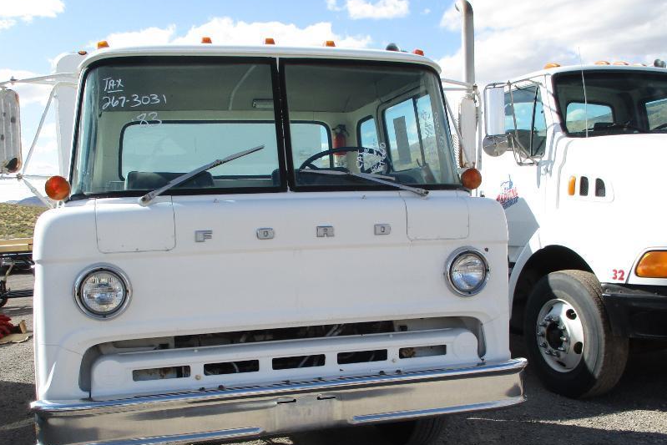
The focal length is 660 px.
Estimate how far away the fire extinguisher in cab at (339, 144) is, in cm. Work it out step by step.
Edge pixels: (339, 124), (342, 166)
Physical size ≈ 26.6 cm
Size in the image = √((342 - 339)² + (166 - 124)²) = 42 px
Distance = focal length × physical size / size in the image = 660 × 26.6 / 42 = 418.0 cm
